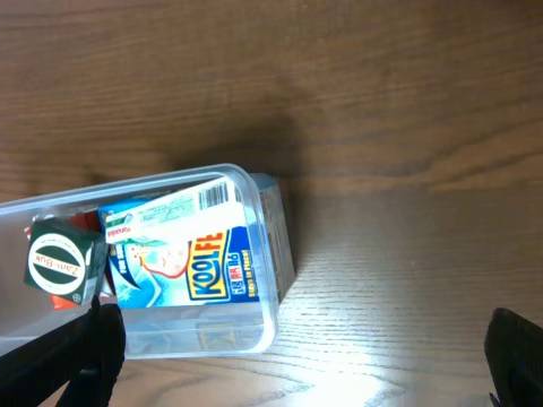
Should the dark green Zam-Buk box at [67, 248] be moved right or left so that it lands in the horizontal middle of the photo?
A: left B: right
B: right
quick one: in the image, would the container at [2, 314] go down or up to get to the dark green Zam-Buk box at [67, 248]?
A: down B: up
B: up
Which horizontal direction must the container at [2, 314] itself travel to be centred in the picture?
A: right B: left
A: right
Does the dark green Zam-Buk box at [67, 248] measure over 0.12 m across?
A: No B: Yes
A: No
